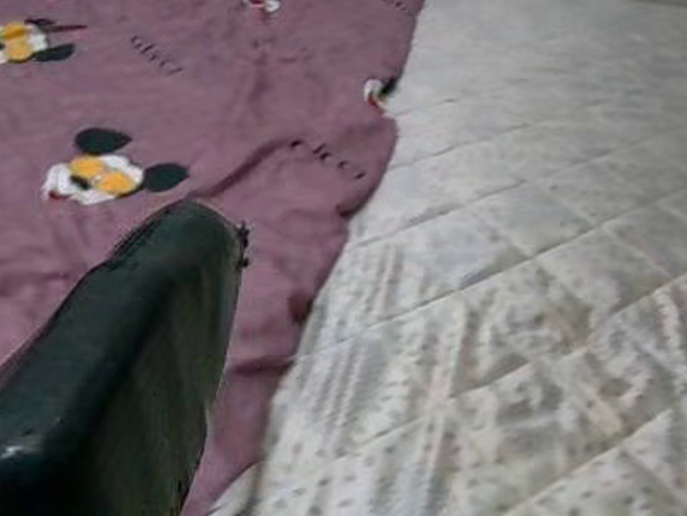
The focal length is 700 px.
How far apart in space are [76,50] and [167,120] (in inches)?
8.39

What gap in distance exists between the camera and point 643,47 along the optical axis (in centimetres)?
106.3

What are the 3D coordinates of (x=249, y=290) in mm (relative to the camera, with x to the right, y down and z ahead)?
(-75, 26, 585)

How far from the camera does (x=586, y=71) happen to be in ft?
3.240

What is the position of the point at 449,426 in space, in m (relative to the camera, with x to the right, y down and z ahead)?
(0.081, 0.126, 0.531)

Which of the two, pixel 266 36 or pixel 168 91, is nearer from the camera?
pixel 168 91

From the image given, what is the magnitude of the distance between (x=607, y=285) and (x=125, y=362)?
644 mm

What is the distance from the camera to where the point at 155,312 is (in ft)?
0.236

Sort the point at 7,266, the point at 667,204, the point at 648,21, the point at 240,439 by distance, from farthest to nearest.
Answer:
1. the point at 648,21
2. the point at 667,204
3. the point at 7,266
4. the point at 240,439

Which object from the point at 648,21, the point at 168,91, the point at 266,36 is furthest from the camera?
the point at 648,21

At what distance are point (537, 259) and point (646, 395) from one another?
17.2cm

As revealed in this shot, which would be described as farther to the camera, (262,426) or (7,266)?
(7,266)

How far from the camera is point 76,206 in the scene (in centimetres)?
69.0

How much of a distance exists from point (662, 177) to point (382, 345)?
42.9 cm

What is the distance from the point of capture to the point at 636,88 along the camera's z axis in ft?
3.128

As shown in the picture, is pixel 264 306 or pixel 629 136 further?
pixel 629 136

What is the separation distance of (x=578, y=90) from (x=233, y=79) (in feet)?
1.533

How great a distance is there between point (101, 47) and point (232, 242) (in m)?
0.920

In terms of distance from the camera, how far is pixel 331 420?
0.535 meters

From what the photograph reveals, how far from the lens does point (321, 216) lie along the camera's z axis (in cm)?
67.8

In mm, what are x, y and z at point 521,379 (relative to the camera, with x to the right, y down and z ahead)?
(145, 99, 564)

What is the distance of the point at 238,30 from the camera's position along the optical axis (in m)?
0.969

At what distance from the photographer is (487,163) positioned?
2.610 feet
